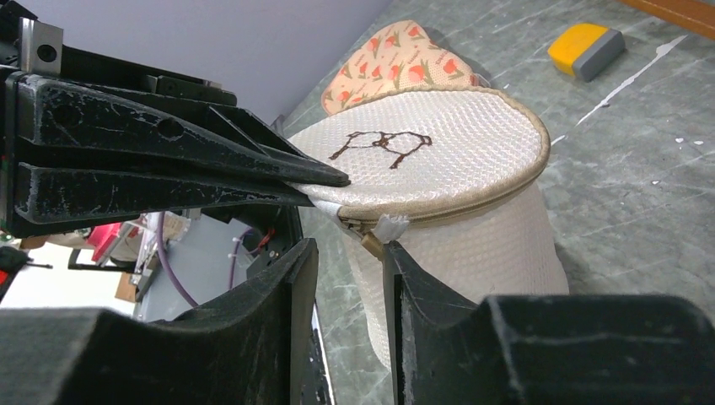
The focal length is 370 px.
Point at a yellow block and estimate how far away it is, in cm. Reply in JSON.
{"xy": [572, 44], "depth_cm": 33.4}
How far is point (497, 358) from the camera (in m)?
0.032
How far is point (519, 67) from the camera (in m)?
0.395
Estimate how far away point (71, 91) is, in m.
0.123
